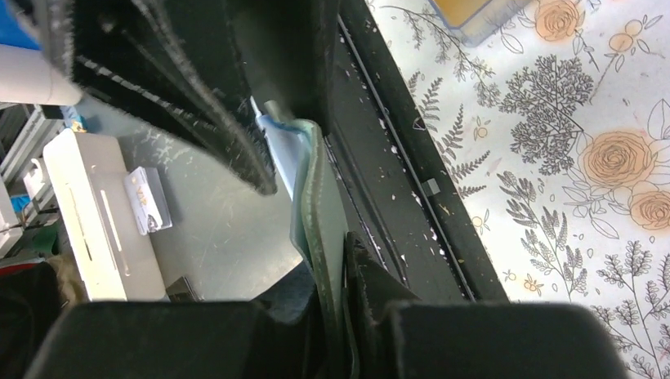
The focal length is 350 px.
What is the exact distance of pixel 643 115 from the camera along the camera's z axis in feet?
0.750

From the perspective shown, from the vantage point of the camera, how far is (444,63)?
288 millimetres

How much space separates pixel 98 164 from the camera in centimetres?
49.5

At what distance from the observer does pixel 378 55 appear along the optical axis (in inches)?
12.47

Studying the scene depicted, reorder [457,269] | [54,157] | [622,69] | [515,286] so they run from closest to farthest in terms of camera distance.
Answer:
[622,69] < [515,286] < [457,269] < [54,157]

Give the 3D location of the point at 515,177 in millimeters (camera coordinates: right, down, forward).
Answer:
(141, -9, 273)

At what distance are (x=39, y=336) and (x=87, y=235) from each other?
0.457 metres

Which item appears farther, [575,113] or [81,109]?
[81,109]

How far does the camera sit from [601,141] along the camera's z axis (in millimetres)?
242

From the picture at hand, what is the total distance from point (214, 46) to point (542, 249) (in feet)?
0.908

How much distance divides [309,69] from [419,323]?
118 mm

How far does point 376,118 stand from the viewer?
0.325 metres

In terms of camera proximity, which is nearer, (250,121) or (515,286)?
(250,121)

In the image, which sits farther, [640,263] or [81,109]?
[81,109]

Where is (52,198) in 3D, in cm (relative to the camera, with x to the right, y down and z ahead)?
(-51.1, 1.7, 64.4)

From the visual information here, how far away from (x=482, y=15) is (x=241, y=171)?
222mm

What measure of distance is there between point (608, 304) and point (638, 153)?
0.363ft

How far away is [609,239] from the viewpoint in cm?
24.7

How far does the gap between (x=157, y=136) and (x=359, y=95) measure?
30.9cm

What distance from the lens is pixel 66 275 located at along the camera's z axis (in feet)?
2.669

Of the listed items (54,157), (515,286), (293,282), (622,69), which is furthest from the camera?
(54,157)

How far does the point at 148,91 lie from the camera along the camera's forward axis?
0.368 feet

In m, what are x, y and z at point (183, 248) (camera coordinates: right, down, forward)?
(-0.210, 0.082, 0.492)
